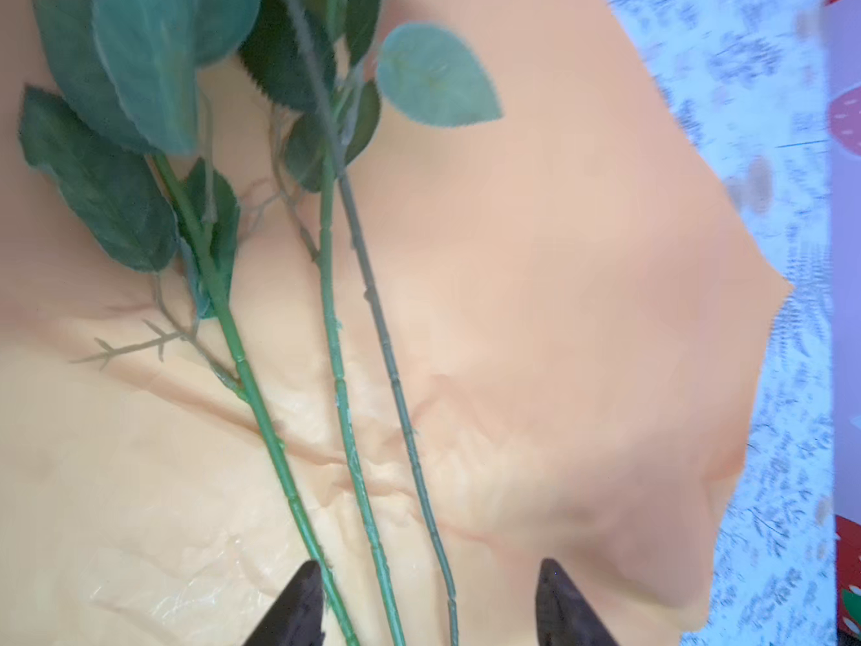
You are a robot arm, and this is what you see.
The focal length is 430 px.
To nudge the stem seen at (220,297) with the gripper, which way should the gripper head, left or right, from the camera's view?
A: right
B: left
B

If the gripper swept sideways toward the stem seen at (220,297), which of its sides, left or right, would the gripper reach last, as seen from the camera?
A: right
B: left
B

